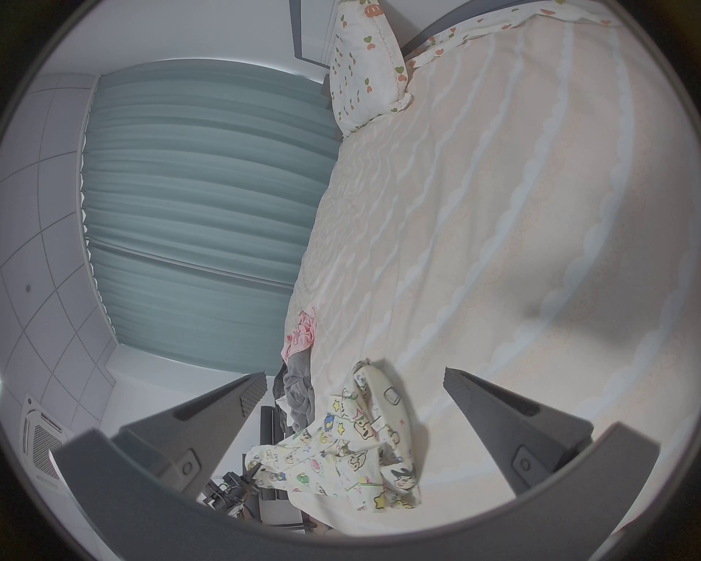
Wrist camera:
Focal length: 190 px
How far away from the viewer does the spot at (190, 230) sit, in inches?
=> 49.9 in
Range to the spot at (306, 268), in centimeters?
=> 113.6 cm
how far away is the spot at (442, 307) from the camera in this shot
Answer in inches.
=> 7.8 in
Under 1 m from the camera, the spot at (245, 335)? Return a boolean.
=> false
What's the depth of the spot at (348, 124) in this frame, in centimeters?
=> 71.1 cm
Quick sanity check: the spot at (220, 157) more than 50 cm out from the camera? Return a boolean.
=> true
